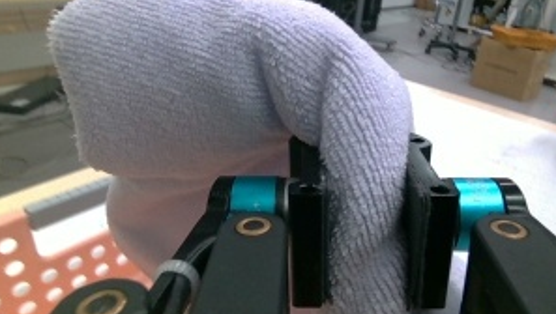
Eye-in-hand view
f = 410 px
Point <407, 255> sits 0.08 m from the camera.
The distance of point <75, 242> from point <508, 6> is about 4.70 m.
From the look of it, point <4, 70> is 1.73 m from the camera.
Relative to the camera, point <369, 85> sits at a depth of 0.08 m.
